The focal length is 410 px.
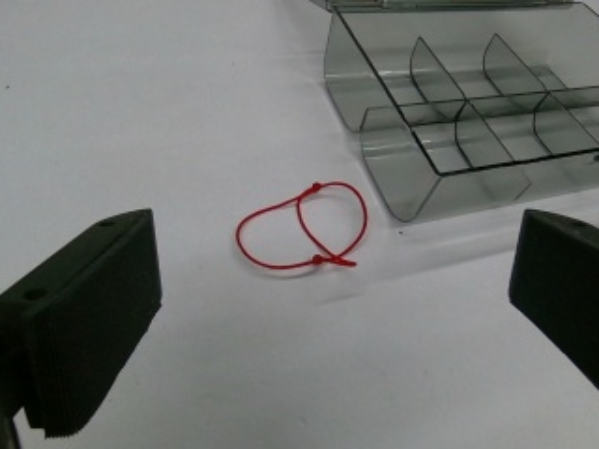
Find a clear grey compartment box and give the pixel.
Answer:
(491, 103)

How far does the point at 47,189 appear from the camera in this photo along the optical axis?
0.185 m

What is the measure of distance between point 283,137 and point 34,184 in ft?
0.397

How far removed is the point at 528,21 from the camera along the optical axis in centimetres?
26.7

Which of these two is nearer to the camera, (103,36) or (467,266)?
(467,266)

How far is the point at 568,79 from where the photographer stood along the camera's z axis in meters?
0.282

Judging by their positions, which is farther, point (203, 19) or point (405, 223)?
point (203, 19)

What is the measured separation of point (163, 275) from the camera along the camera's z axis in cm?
16.9

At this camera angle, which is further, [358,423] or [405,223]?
[405,223]

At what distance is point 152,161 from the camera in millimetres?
201

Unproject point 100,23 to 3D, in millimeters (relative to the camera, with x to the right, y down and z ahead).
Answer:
(-126, -127, 256)

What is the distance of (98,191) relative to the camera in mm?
188

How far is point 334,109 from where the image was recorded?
0.240 metres

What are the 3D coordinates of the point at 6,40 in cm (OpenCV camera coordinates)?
(-17.0, -10.7, 23.6)

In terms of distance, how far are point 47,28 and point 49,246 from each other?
15.6 centimetres

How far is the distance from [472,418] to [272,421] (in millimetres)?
76

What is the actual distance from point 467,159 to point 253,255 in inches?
5.27

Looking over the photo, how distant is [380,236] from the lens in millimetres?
193
